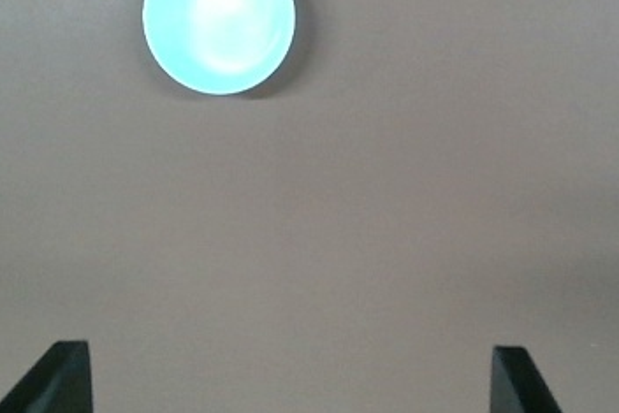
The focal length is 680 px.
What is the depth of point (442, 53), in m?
0.567
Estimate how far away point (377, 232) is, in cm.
58.7
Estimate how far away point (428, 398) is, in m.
0.602
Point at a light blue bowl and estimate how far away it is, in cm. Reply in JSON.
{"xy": [218, 6], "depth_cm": 56.1}
